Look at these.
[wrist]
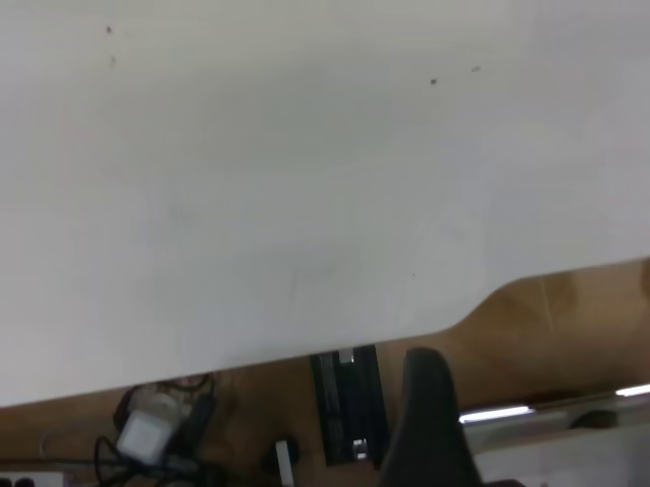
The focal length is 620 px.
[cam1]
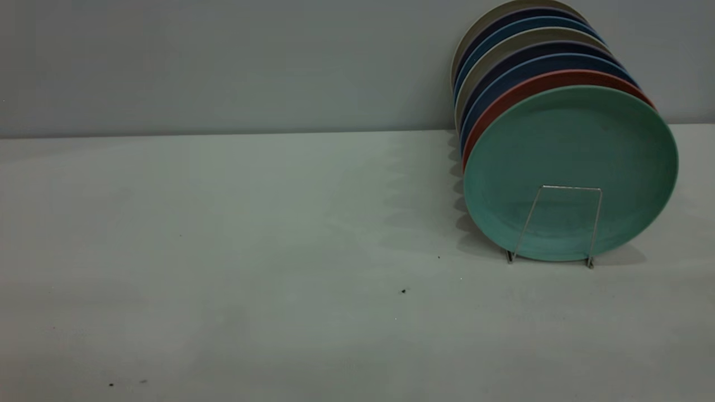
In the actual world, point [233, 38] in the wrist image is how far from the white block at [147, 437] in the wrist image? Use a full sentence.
Between point [233, 38] in the wrist image and the white block at [147, 437] in the wrist image, the distance is 34.5 inches.
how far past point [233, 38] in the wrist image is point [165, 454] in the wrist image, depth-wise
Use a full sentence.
Compared with point [233, 38] in the wrist image, point [165, 454] in the wrist image is farther from the lens by 28.3 inches.
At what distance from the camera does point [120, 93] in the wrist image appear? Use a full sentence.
The camera is separated from point [120, 93] in the wrist image by 15.8 inches.
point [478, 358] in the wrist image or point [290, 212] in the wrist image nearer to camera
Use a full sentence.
The nearer to the camera, of point [478, 358] in the wrist image and point [290, 212] in the wrist image, is point [290, 212] in the wrist image.
